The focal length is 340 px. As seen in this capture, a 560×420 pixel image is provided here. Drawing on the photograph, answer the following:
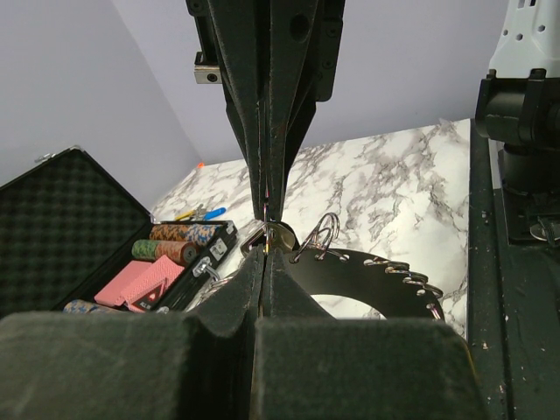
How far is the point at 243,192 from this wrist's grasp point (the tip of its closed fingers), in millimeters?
595

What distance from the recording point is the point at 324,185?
2.070ft

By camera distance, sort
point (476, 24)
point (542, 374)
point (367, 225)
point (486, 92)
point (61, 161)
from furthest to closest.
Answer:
1. point (61, 161)
2. point (476, 24)
3. point (367, 225)
4. point (486, 92)
5. point (542, 374)

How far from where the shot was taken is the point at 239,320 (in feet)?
0.239

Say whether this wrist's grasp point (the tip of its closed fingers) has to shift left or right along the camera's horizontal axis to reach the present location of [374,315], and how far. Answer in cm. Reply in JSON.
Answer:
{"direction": "right", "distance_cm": 10.5}

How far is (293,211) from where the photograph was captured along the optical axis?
0.596 meters

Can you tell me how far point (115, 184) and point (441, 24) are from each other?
669 mm

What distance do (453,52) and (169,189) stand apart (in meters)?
0.730

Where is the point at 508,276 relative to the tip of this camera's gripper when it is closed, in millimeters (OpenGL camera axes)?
(235, -45, -193)

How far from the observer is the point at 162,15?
787 mm

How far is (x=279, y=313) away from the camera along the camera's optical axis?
8.0 centimetres

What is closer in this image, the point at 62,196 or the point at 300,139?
the point at 300,139

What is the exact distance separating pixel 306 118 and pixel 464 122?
55.5cm

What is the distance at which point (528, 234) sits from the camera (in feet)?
1.198

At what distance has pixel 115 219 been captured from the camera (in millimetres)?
653

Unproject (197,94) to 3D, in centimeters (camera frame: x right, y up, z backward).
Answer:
(-22.2, 31.1, -88.9)

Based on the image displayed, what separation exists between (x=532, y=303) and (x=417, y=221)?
0.168 m

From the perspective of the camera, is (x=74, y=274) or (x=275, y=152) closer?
(x=275, y=152)

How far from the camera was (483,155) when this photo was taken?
1.721 ft

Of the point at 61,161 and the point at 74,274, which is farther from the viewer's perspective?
the point at 61,161

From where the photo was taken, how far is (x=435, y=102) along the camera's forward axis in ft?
2.213

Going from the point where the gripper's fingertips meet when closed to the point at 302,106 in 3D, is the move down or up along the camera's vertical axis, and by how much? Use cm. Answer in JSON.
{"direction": "up", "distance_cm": 7.7}

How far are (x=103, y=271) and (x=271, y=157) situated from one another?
22.16 inches

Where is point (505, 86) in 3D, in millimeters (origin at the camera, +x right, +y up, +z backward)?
(229, 132, -348)

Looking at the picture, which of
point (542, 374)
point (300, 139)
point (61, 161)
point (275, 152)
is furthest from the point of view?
point (61, 161)

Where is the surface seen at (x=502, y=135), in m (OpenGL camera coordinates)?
(0.238, 0.085, -0.366)

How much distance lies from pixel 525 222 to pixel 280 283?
387mm
